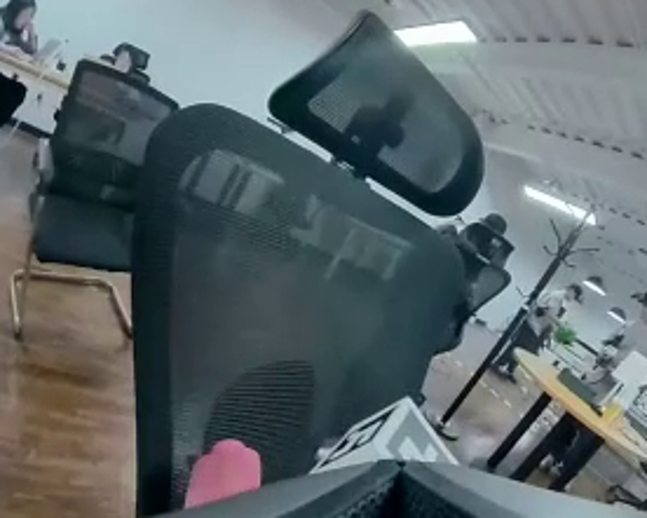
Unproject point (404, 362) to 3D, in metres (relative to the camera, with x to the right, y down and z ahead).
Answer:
(0.122, 0.159, 0.521)

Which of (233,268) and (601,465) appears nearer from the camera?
(233,268)

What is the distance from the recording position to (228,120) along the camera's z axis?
328 millimetres

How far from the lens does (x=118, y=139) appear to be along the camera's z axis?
1.412m

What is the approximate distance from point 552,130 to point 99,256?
459.7 centimetres

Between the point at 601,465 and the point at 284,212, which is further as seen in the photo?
the point at 601,465

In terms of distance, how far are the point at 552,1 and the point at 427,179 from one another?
2.757m

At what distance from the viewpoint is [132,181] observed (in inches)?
58.97

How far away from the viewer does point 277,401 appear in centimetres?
38.6

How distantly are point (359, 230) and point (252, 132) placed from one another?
181 mm

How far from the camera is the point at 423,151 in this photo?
1.575 ft

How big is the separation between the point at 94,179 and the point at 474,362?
332.9cm

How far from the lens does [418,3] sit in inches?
123.34

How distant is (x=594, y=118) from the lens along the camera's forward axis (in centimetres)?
286.6

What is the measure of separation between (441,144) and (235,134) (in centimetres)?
29.4

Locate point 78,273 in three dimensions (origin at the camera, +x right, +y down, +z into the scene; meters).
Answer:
(-1.241, 0.048, 1.686)

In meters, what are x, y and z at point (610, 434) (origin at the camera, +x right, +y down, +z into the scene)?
(1.161, 0.719, 1.049)

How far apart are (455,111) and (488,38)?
3.482m

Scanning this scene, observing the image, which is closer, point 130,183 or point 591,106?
point 130,183

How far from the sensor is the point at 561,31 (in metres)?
2.205

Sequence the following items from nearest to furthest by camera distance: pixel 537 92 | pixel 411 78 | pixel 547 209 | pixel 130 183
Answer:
1. pixel 411 78
2. pixel 130 183
3. pixel 537 92
4. pixel 547 209

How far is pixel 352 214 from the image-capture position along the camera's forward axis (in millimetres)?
444

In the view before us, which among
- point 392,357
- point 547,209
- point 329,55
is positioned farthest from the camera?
point 547,209
